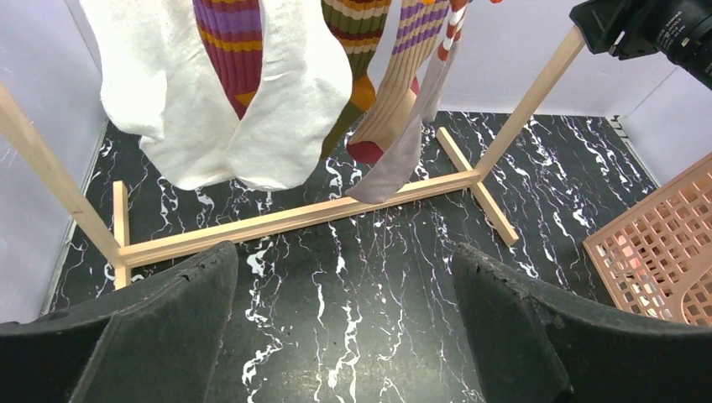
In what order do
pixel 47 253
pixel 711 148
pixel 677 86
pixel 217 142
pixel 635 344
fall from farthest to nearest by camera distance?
pixel 677 86 > pixel 711 148 > pixel 47 253 > pixel 217 142 > pixel 635 344

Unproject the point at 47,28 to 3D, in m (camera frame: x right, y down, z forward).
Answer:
(-0.431, -0.253, 0.512)

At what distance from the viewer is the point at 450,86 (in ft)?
2.546

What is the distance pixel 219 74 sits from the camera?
0.990 feet

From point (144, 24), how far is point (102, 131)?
50.2cm

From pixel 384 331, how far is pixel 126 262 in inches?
14.31

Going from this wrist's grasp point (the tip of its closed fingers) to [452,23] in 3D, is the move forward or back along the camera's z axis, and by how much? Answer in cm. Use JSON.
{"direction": "forward", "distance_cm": 11.5}

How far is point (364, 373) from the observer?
1.562 ft

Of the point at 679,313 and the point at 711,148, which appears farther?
the point at 711,148

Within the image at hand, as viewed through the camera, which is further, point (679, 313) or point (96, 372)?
point (679, 313)

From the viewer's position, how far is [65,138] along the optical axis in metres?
0.543

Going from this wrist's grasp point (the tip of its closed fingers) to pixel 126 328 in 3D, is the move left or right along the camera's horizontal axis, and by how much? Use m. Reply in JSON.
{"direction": "left", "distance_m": 0.044}

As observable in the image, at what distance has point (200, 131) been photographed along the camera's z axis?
322mm

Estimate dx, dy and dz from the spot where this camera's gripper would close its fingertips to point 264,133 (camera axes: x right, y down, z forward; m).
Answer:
(-0.070, -0.079, 0.159)

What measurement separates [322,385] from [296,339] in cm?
6.7

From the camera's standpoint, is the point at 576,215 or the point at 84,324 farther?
the point at 576,215

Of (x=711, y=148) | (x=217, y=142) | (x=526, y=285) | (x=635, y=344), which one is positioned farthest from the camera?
(x=711, y=148)

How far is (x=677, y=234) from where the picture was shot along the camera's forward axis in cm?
50.8

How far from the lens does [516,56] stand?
0.735 metres

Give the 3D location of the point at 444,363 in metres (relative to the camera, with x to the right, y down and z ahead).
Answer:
(0.132, 0.219, 0.500)

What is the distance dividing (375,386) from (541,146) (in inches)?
24.68

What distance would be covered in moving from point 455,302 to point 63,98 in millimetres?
671

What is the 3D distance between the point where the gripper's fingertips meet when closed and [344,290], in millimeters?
401

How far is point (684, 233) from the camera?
1.654 feet

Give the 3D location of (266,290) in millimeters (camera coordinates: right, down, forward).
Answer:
(-118, 121, 517)

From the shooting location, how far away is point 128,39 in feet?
0.703

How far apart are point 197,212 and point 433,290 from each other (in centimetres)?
38.6
